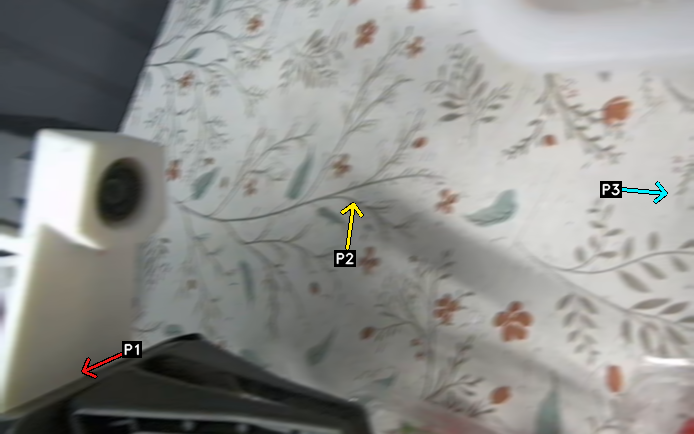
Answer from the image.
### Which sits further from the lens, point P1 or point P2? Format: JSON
{"result": "point P2"}

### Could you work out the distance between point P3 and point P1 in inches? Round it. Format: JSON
{"result_in": 8}

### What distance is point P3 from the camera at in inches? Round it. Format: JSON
{"result_in": 8}

